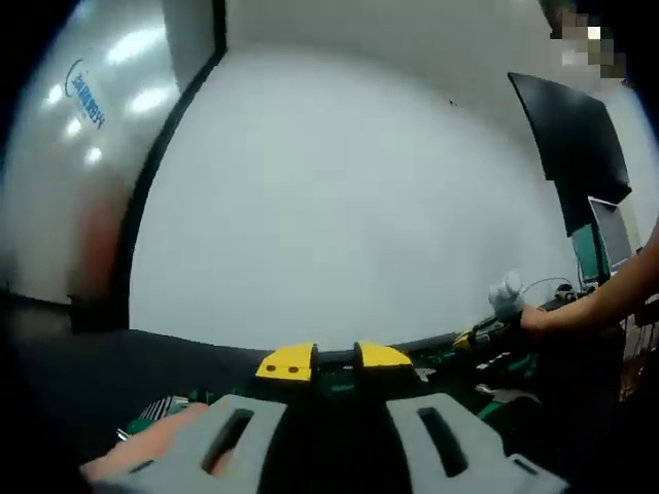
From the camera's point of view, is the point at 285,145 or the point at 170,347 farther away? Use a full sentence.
Comparing how far the point at 170,347 and the point at 285,145 are from the camera, the farther is the point at 285,145.

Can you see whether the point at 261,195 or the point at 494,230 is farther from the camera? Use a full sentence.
Between the point at 261,195 and the point at 494,230, the one lying at greater depth is the point at 494,230.

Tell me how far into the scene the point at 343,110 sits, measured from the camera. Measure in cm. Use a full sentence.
The camera's distance to the point at 343,110 comes out to 89.6 centimeters.

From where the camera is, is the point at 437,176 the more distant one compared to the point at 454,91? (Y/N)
N

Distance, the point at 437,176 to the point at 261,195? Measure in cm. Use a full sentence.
A straight line from the point at 437,176 to the point at 261,195 would be 81.6 centimeters long.

